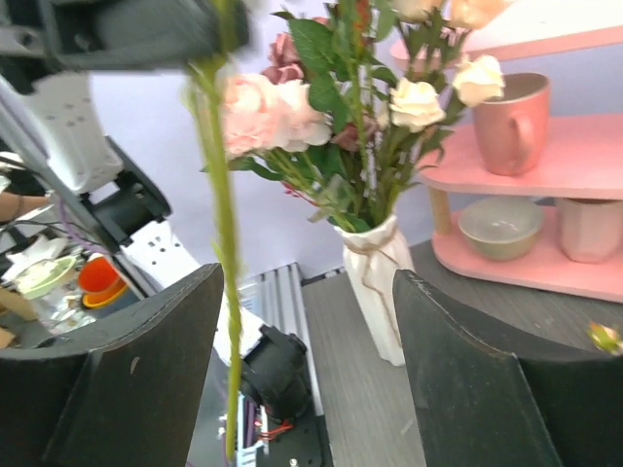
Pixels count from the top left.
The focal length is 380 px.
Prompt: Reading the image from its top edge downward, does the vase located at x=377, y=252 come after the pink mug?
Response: Yes

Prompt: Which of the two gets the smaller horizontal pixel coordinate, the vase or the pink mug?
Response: The vase

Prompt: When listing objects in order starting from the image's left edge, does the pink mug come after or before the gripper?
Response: After

